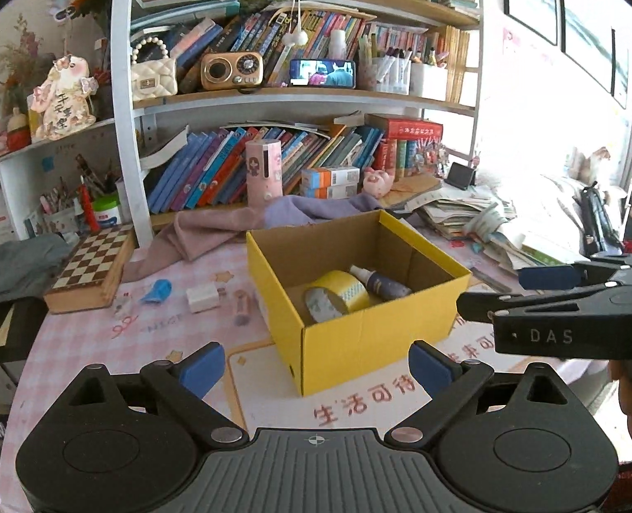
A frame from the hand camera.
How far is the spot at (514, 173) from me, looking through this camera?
117.6cm

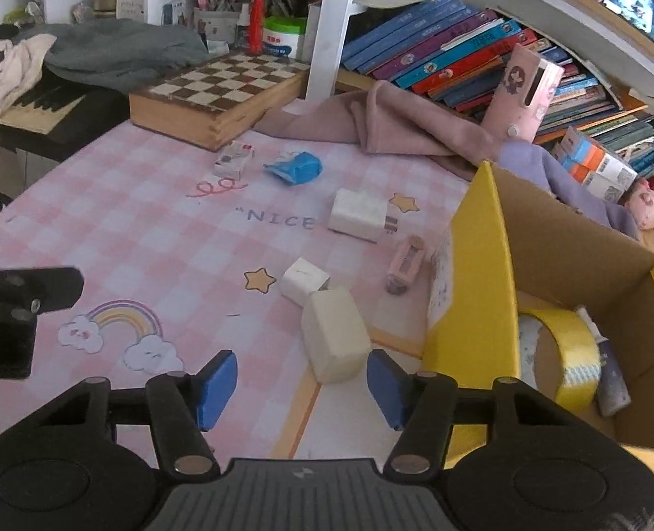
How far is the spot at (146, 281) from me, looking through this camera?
27.3cm

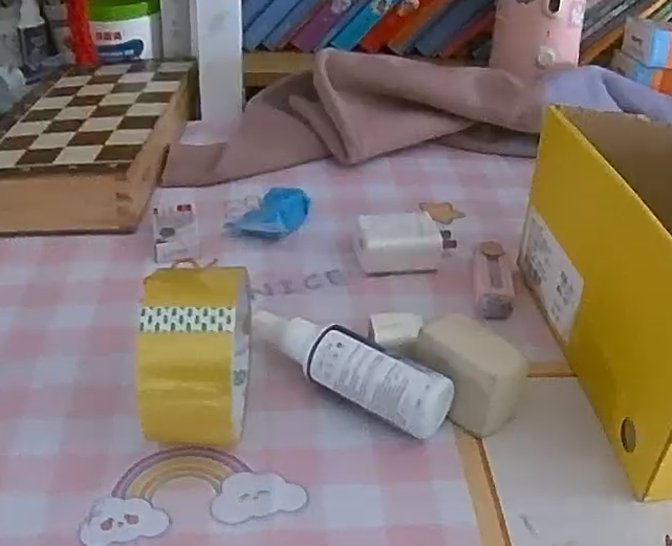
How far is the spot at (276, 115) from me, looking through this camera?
67.9cm

